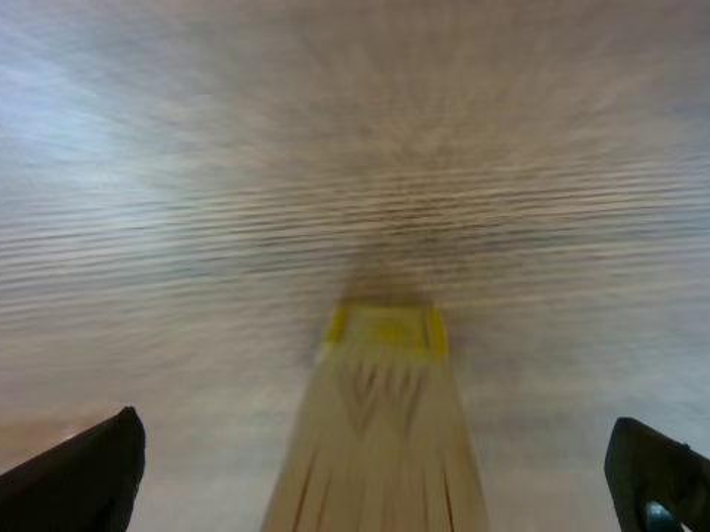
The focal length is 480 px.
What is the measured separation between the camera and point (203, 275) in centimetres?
14.1

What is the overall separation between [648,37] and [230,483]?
0.583ft

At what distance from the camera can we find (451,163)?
126 mm

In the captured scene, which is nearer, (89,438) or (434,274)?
(89,438)

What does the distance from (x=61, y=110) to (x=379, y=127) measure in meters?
0.09

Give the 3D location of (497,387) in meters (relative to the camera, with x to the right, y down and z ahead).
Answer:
(0.043, 0.037, 0.143)

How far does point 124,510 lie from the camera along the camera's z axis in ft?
0.30

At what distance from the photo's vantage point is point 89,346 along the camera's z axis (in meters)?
0.15

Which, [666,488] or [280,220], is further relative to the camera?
[280,220]

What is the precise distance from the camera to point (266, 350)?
146 mm

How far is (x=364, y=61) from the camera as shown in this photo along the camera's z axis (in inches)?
4.75

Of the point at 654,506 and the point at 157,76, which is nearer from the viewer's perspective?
the point at 654,506

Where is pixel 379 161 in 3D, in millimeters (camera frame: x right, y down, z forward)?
(7, -28, 127)

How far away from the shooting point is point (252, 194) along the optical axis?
13.3 cm

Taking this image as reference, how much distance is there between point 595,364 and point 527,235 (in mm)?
45

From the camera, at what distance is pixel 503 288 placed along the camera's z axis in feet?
0.44

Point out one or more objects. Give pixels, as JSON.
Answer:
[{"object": "tower", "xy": [380, 442]}]

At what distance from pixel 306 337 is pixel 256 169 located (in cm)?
5.1
